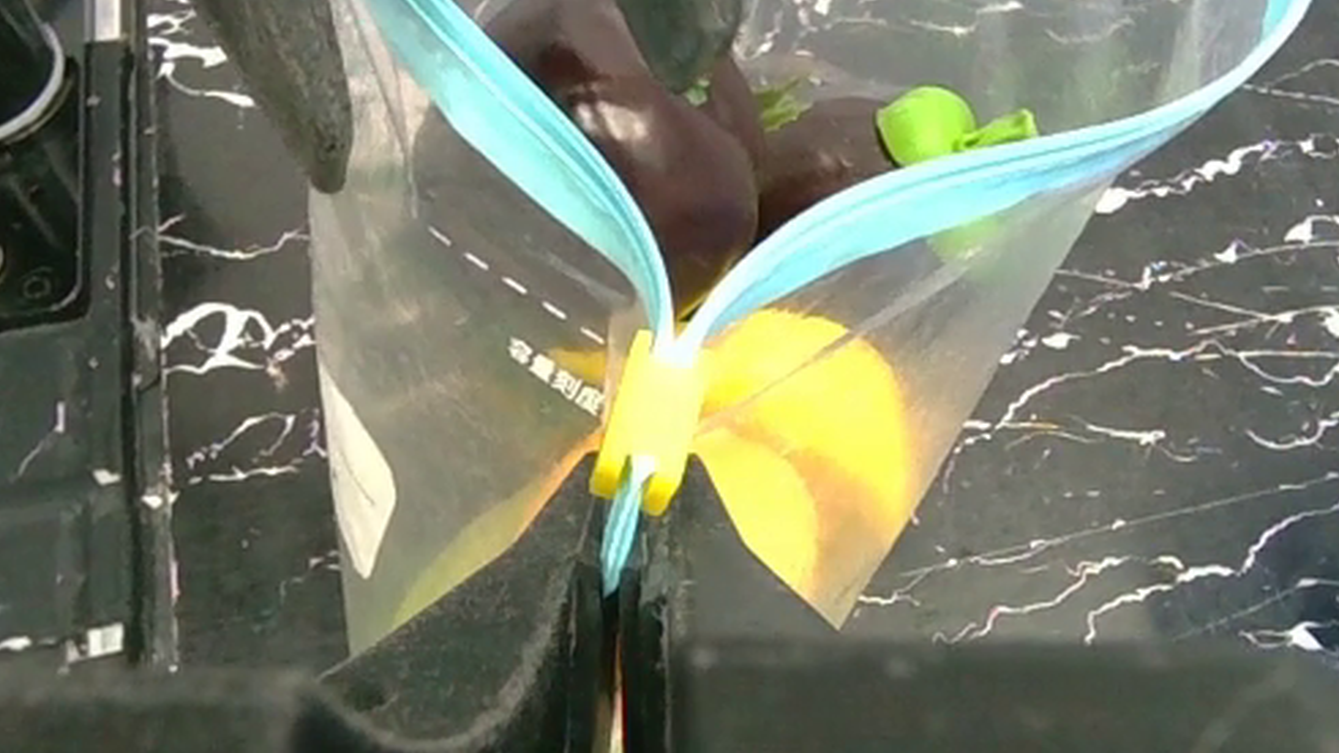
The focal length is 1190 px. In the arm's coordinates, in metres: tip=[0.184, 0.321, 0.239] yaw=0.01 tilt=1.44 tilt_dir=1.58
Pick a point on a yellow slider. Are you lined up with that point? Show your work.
Yellow slider: pixel (642, 424)
Spot straight below the gripper: (628, 472)
Gap right in the image ~ 0.001 m
Gap up in the image ~ -0.006 m (measured in the arm's xy plane; from this camera angle, the point appears above the landing spot)
Image right, in the arm's axes = (cos(yaw), sin(yaw)) = (cos(0.01), sin(0.01)) = (1.000, 0.010)
Image up, in the arm's axes = (-sin(yaw), cos(yaw)) = (-0.010, 1.000)
Move = gap right * image right + gap up * image up = 0.001 * (1.000, 0.010) + (-0.006) * (-0.010, 1.000) = (0.001, -0.006) m
New position = tip + move = (0.184, 0.321) + (0.001, -0.006) = (0.185, 0.315) m
Distance to move = sqrt(0.001**2 + (-0.006)**2) = 0.006 m
Lined up (within 0.02 m)? 0.006 < 0.02, so yes
